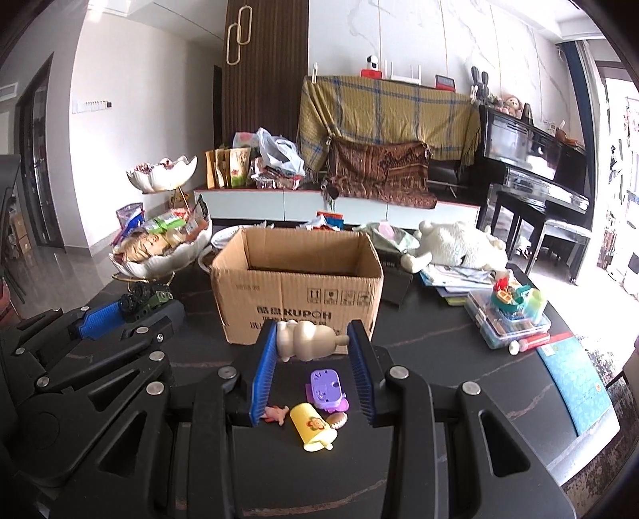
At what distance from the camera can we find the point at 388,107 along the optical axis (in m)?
1.34

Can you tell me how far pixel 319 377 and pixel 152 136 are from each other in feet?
9.94

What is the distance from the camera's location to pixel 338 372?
1.141 feet

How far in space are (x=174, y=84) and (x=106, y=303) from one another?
318.0 centimetres

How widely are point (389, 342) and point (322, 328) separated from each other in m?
0.33

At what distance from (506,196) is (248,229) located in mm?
2119

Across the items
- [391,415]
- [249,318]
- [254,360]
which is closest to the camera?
[391,415]

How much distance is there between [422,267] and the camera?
546 mm

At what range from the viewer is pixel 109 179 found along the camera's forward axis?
1.64 meters

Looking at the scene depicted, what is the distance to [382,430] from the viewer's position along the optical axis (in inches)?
10.11

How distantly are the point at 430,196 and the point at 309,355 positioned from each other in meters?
1.60

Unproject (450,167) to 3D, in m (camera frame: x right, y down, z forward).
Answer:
(0.995, -0.667, 1.489)

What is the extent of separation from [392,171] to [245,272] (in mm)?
1523

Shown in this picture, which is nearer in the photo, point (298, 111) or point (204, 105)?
point (298, 111)

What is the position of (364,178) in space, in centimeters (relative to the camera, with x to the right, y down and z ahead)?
(35.2, -55.6, 159.2)

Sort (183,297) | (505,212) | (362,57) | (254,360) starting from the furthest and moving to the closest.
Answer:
(505,212) > (362,57) > (183,297) > (254,360)

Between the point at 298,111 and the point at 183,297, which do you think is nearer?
the point at 183,297

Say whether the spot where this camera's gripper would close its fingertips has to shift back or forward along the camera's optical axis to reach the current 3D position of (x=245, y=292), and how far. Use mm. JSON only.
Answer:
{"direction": "forward", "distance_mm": 193}

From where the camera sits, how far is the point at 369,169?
1558mm

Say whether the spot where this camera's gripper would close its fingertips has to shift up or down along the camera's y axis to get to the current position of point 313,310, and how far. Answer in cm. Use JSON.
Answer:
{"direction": "down", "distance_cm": 3.1}

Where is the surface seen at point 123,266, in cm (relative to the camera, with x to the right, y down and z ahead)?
(-40.5, 1.5, 41.1)

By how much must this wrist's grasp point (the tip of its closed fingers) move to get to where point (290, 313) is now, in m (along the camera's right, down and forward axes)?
(-0.032, 0.038, 0.206)

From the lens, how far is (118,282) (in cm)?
52.4

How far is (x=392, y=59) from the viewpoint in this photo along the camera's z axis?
125.5cm

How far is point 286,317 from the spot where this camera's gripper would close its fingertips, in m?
0.22

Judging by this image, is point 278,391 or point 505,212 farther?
point 505,212

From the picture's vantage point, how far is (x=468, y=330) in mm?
408
